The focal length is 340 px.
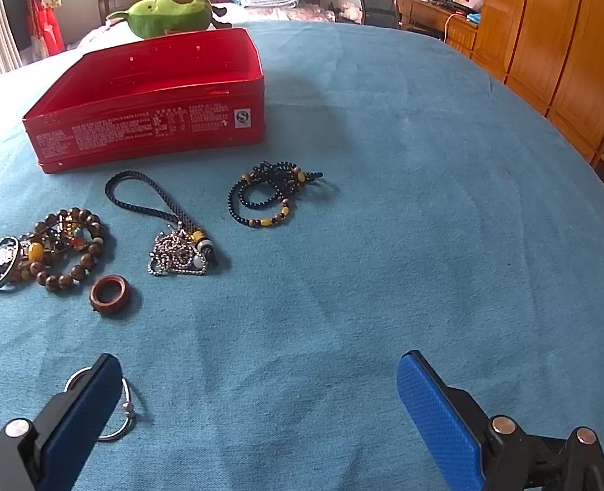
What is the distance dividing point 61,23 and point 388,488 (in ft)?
10.80

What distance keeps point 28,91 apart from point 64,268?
54.3 cm

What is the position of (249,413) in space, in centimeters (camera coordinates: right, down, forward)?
(-2.6, 9.1, 16.8)

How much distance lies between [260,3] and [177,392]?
2542 millimetres

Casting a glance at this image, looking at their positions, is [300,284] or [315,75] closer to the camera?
[300,284]

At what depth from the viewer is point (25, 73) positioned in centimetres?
55.7

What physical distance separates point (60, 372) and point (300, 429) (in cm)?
15.1

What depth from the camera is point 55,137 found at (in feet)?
0.86

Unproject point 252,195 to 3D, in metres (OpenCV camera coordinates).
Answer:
(-0.041, -0.042, 0.281)

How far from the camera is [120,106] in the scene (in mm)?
261

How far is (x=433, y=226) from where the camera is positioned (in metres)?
0.28

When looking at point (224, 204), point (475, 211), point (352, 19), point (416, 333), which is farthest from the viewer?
point (352, 19)

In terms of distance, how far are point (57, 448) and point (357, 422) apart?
0.15 metres

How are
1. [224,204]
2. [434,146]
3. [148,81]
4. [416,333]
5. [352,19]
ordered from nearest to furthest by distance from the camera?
[416,333] < [224,204] < [434,146] < [148,81] < [352,19]

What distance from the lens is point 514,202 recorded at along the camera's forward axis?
31.7cm

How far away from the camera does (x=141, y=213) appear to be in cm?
25.6

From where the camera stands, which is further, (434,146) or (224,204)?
(434,146)

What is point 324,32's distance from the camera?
25.86 inches

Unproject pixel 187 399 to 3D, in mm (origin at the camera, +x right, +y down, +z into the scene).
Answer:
(-62, 87, 170)

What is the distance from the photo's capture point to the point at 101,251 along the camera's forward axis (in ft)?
0.75

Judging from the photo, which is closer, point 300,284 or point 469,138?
point 300,284

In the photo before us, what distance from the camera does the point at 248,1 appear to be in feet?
6.38

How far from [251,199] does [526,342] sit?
0.25 m
